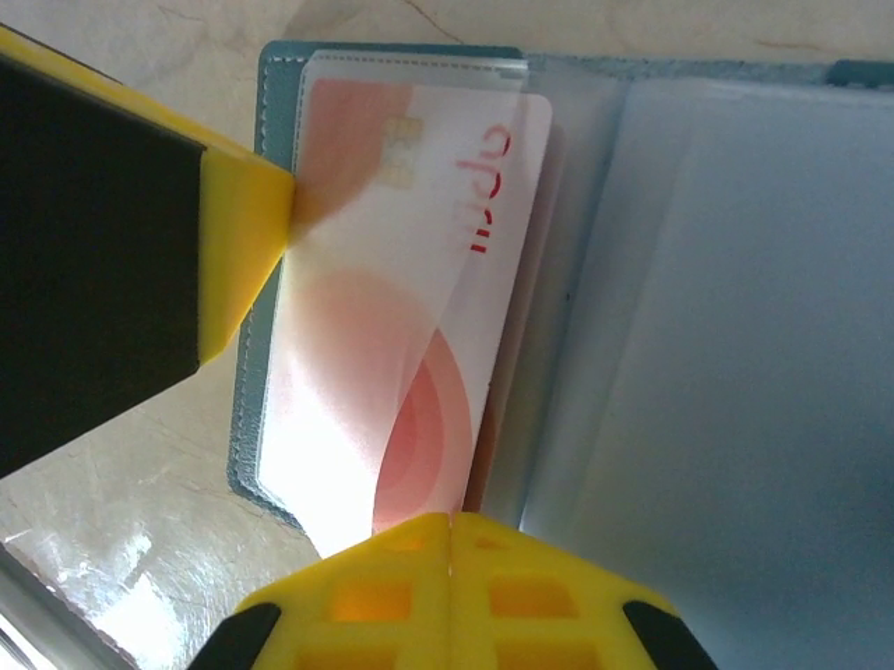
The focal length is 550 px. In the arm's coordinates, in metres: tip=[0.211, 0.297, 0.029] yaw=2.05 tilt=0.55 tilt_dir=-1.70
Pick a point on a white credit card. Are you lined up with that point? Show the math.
White credit card: pixel (405, 279)
Spot straight below the gripper: (490, 500)
Error right in the image ~ -0.010 m
Error up in the image ~ 0.044 m
Image right, in the arm's axes = (cos(yaw), sin(yaw)) = (cos(2.05), sin(2.05)) = (-0.461, 0.887)
Image up, in the arm's axes = (-sin(yaw), cos(yaw)) = (-0.887, -0.461)
Move = error right * image right + error up * image up = -0.010 * (-0.461, 0.887) + 0.044 * (-0.887, -0.461) = (-0.034, -0.029) m
Target = tip + move = (0.211, 0.297) + (-0.034, -0.029) = (0.177, 0.268) m
Length of the move = sqrt((-0.034)**2 + (-0.029)**2) = 0.045 m
Lined up (within 0.02 m)? 0.045 >= 0.02, so no
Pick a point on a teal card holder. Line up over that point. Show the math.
Teal card holder: pixel (274, 84)
Spot straight below the gripper: (490, 500)
Error right in the image ~ -0.047 m
Error up in the image ~ 0.084 m
Image right, in the arm's axes = (cos(yaw), sin(yaw)) = (cos(2.05), sin(2.05)) = (-0.461, 0.887)
Image up, in the arm's axes = (-sin(yaw), cos(yaw)) = (-0.887, -0.461)
Move = error right * image right + error up * image up = -0.047 * (-0.461, 0.887) + 0.084 * (-0.887, -0.461) = (-0.053, -0.080) m
Target = tip + move = (0.211, 0.297) + (-0.053, -0.080) = (0.158, 0.217) m
Length of the move = sqrt((-0.053)**2 + (-0.080)**2) = 0.096 m
Lined up before the move (within 0.02 m)? 0.096 >= 0.02, so no
